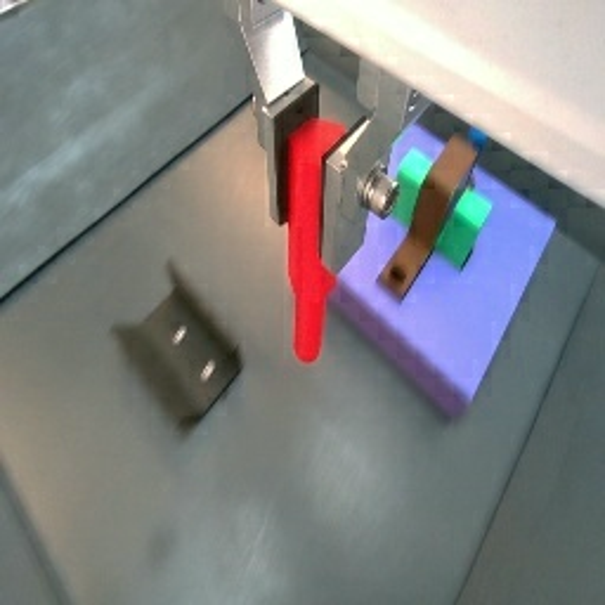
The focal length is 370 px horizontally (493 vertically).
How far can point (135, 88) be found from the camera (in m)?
0.525

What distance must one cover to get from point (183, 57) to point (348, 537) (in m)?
0.543

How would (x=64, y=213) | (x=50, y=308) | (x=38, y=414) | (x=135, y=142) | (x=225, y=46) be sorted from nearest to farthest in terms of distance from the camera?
(x=38, y=414), (x=50, y=308), (x=64, y=213), (x=135, y=142), (x=225, y=46)

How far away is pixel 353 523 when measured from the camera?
0.363 m

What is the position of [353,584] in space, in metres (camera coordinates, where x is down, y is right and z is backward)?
(0.199, 0.054, -0.342)

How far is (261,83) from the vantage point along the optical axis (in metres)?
0.123

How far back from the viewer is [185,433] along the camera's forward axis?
0.396 meters

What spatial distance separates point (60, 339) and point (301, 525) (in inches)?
12.84

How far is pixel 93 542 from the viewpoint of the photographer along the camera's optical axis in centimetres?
35.3

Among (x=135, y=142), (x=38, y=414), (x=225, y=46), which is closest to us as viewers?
(x=38, y=414)

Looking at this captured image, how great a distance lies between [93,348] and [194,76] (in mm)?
343

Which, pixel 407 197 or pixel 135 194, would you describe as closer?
pixel 407 197

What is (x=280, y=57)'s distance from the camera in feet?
0.405

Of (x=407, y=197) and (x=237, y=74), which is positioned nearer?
(x=407, y=197)

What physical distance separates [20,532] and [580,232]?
70.9 centimetres

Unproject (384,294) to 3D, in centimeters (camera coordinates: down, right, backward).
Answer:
(-0.7, 9.8, -40.8)

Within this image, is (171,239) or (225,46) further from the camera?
(225,46)

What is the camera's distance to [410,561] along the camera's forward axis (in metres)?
0.351

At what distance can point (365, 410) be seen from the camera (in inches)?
16.16

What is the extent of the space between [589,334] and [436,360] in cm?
21.0

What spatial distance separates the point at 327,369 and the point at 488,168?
347mm

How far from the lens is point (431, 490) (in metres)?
0.377

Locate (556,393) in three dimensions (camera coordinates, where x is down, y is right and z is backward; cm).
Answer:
(7.6, 28.9, -40.5)
